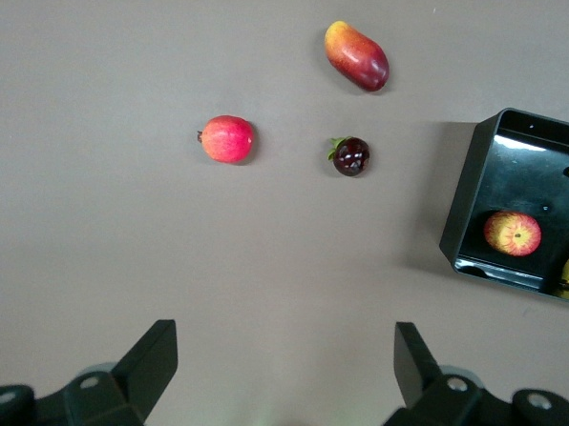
side-to-side offset of the box at column 466, row 207 from fingertips

23.9 cm right.

how far is the box at column 466, row 207 in front of gripper along the direction its pointing

37.6 cm.

Give the vertical distance between the gripper's pointing direction and the box at column 466, row 207 in the hand-mounted camera view.

2.1 cm up.

